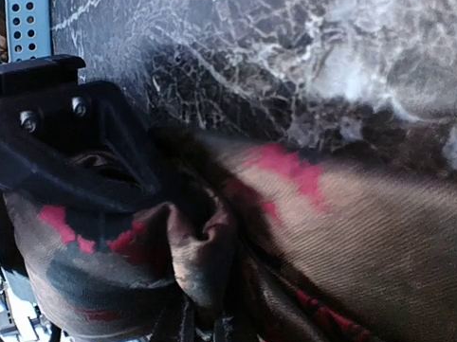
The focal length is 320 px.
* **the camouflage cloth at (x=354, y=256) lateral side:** right
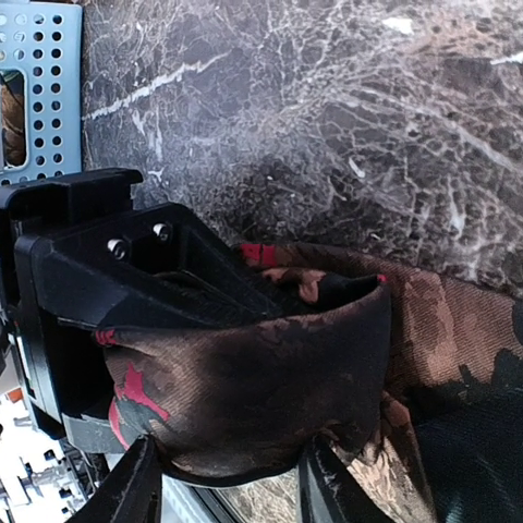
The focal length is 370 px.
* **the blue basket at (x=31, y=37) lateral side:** left
